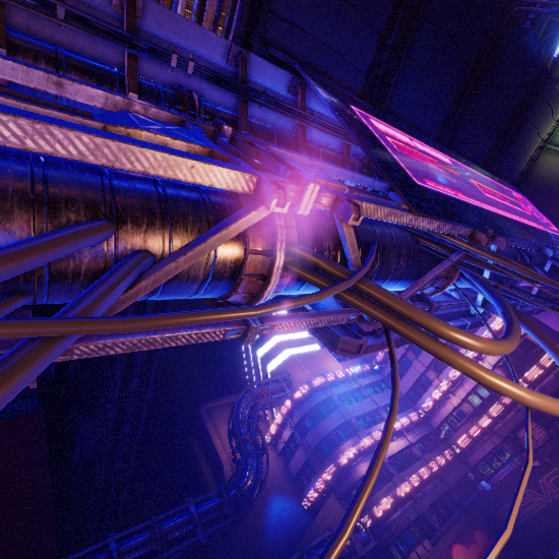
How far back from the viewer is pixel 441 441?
3450 cm

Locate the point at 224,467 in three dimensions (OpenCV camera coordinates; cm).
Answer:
(-556, 1906, 3229)

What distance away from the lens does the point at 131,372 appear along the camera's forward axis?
22.3m

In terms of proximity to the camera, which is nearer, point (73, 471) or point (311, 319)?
point (311, 319)

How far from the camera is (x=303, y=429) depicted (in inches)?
1307

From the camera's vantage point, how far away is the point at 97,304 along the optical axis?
2304mm

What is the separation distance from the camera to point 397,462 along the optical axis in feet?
98.9

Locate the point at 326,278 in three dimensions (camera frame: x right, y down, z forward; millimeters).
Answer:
(602, 2, 4079)

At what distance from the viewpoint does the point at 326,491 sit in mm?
30508

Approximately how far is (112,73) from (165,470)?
59.2 m

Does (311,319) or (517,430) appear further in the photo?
(517,430)

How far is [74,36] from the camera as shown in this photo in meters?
5.25

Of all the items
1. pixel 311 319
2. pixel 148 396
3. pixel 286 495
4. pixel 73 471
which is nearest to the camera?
pixel 311 319

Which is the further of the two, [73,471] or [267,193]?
[73,471]

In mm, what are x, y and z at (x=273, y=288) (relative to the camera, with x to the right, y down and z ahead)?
(-62, 116, 4057)

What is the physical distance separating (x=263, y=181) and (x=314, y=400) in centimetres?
3351

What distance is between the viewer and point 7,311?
2.63 metres

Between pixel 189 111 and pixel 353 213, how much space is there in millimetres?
3825

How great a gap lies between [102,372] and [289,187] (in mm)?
44966

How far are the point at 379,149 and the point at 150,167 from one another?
466cm

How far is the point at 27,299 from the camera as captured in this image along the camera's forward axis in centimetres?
280

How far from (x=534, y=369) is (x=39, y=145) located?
36.2 metres

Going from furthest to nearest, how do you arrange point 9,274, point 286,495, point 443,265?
point 286,495 → point 443,265 → point 9,274
